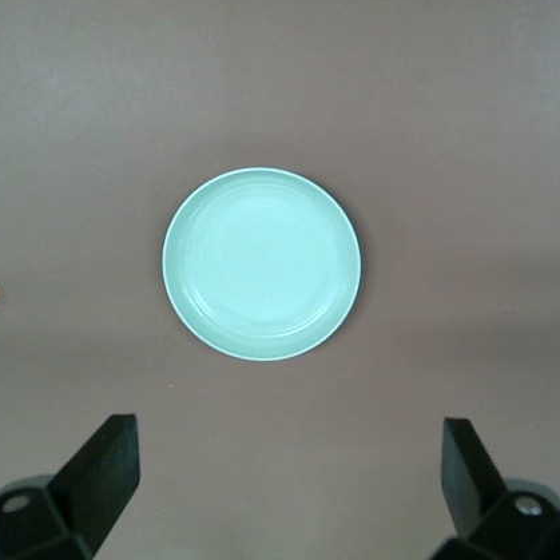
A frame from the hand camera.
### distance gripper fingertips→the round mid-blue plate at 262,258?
My estimate: 37.7 cm.

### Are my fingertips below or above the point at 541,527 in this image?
In the image, the fingertips are above the point at 541,527.

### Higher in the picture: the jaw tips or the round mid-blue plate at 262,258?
The round mid-blue plate at 262,258 is higher in the picture.

